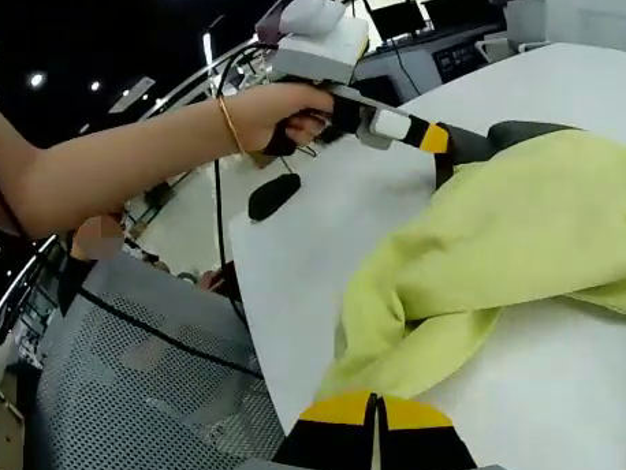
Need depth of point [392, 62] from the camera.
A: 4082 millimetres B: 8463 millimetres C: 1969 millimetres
C
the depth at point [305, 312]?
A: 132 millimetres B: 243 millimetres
B
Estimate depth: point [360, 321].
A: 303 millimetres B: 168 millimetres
B
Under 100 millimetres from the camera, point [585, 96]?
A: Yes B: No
B
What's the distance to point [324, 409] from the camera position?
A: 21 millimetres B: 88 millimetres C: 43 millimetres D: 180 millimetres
B
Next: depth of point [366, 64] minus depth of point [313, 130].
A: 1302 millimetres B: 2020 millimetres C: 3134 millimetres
B
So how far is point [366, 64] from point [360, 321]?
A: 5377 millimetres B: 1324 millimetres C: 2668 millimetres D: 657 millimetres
C
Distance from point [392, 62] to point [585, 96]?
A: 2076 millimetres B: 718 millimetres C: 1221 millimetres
A
